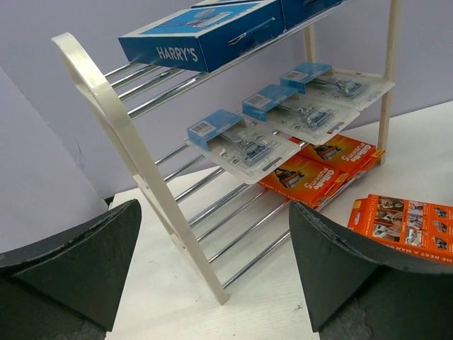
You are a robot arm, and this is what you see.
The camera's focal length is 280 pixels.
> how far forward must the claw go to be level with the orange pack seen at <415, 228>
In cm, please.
13.4 centimeters
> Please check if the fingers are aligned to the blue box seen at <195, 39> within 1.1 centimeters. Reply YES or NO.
NO
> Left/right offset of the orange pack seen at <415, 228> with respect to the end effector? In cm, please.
right: 30.8 centimeters
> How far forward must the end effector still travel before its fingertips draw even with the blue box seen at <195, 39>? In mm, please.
167 millimeters
